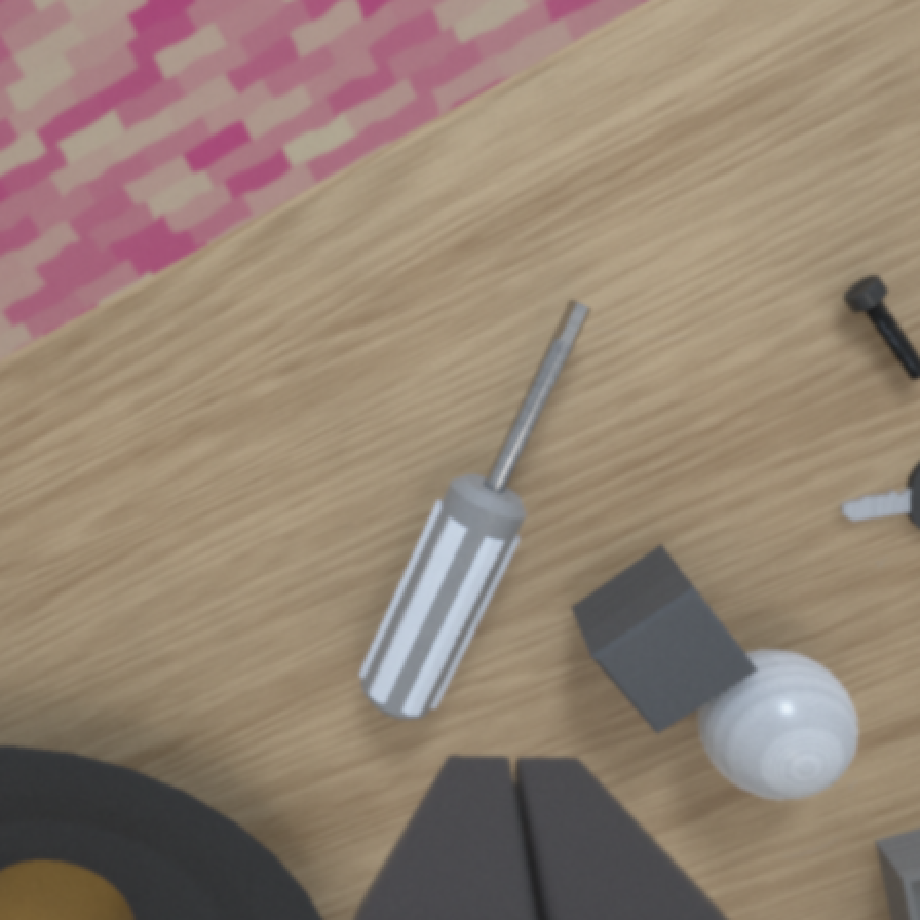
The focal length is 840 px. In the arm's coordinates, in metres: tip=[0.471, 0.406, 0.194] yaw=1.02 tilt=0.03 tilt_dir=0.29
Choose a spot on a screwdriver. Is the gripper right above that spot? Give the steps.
Screwdriver: pixel (458, 559)
Where the gripper would land: (451, 454)
Offset right in the image ~ 0.001 m
Offset up in the image ~ -0.023 m
Image right, in the arm's axes = (cos(yaw), sin(yaw)) = (cos(1.02), sin(1.02)) = (0.523, 0.852)
Image up, in the arm's axes = (-sin(yaw), cos(yaw)) = (-0.852, 0.523)
Move = offset right * image right + offset up * image up = 0.001 * (0.523, 0.852) + (-0.023) * (-0.852, 0.523) = (0.020, -0.011) m
New position = tip + move = (0.471, 0.406) + (0.020, -0.011) = (0.491, 0.395) m
Distance to move = sqrt(0.020**2 + (-0.011)**2) = 0.023 m
Lined up (within 0.02 m)? 0.023 >= 0.02, so no
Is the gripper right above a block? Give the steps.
Block: pixel (660, 641)
Where the gripper would land: (451, 454)
Offset right in the image ~ 0.055 m
Offset up in the image ~ -0.042 m
Image right, in the arm's axes = (cos(yaw), sin(yaw)) = (cos(1.02), sin(1.02)) = (0.523, 0.852)
Image up, in the arm's axes = (-sin(yaw), cos(yaw)) = (-0.852, 0.523)
Move = offset right * image right + offset up * image up = 0.055 * (0.523, 0.852) + (-0.042) * (-0.852, 0.523) = (0.065, 0.025) m
New position = tip + move = (0.471, 0.406) + (0.065, 0.025) = (0.536, 0.431) m
Distance to move = sqrt(0.065**2 + 0.025**2) = 0.070 m
Lined up (within 0.02 m)? 0.070 >= 0.02, so no
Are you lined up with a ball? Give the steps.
Ball: pixel (781, 727)
Where the gripper would land: (451, 454)
Offset right in the image ~ 0.088 m
Offset up in the image ~ -0.065 m
Image right, in the arm's axes = (cos(yaw), sin(yaw)) = (cos(1.02), sin(1.02)) = (0.523, 0.852)
Image up, in the arm's axes = (-sin(yaw), cos(yaw)) = (-0.852, 0.523)
Move = offset right * image right + offset up * image up = 0.088 * (0.523, 0.852) + (-0.065) * (-0.852, 0.523) = (0.101, 0.041) m
New position = tip + move = (0.471, 0.406) + (0.101, 0.041) = (0.572, 0.447) m
Distance to move = sqrt(0.101**2 + 0.041**2) = 0.109 m
Lined up (within 0.02 m)? 0.109 >= 0.02, so no
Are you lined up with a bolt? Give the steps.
Bolt: pixel (884, 323)
Where the gripper would land: (451, 454)
Offset right in the image ~ 0.111 m
Offset up in the image ~ 0.038 m
Image right, in the arm's axes = (cos(yaw), sin(yaw)) = (cos(1.02), sin(1.02)) = (0.523, 0.852)
Image up, in the arm's axes = (-sin(yaw), cos(yaw)) = (-0.852, 0.523)
Move = offset right * image right + offset up * image up = 0.111 * (0.523, 0.852) + 0.038 * (-0.852, 0.523) = (0.026, 0.114) m
New position = tip + move = (0.471, 0.406) + (0.026, 0.114) = (0.497, 0.520) m
Distance to move = sqrt(0.026**2 + 0.114**2) = 0.117 m
Lined up (within 0.02 m)? 0.117 >= 0.02, so no
